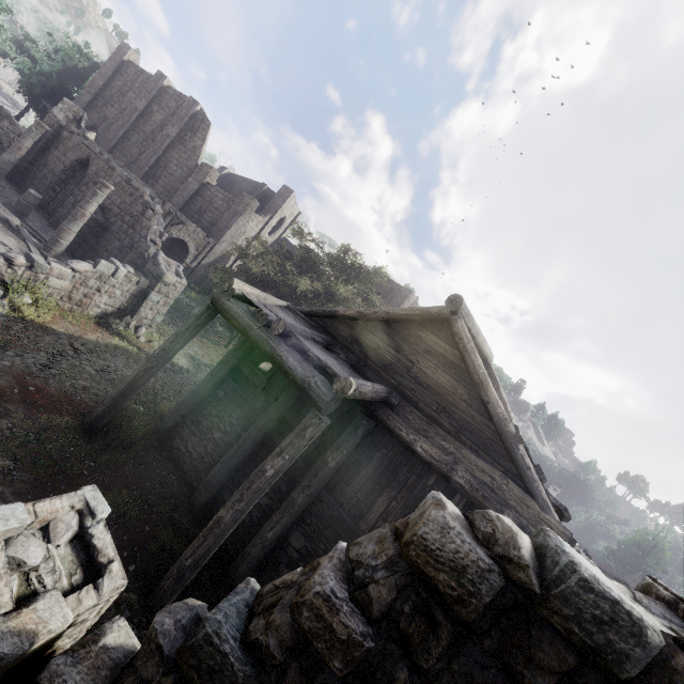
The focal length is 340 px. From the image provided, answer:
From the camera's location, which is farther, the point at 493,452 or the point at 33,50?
the point at 33,50

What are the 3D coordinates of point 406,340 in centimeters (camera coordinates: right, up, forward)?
(169, 4, 894)

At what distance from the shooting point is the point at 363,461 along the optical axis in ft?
27.0

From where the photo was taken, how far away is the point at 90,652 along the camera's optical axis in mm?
3344

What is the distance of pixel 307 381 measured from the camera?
7020 mm

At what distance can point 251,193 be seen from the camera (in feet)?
134

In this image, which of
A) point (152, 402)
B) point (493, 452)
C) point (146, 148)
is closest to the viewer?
point (493, 452)

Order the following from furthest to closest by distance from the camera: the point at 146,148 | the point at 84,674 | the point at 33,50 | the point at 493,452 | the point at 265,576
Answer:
1. the point at 33,50
2. the point at 146,148
3. the point at 265,576
4. the point at 493,452
5. the point at 84,674

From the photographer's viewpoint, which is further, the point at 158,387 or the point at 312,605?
the point at 158,387

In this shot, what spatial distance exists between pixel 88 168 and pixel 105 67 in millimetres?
23458

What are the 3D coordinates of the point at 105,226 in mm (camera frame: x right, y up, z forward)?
(-11854, 5806, 17125)

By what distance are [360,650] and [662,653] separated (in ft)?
6.61

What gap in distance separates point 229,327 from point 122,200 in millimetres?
12414

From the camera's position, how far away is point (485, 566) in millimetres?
2484

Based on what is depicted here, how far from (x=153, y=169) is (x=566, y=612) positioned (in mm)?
39883

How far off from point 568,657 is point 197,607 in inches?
125

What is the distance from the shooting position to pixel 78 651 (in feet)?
10.8

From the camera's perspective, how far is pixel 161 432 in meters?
10.3

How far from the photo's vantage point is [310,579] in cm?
292

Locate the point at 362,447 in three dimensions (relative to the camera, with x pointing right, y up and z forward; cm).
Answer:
(51, -257, 836)

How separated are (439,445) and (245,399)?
5558 millimetres

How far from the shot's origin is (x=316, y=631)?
2.66m

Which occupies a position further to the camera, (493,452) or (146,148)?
(146,148)
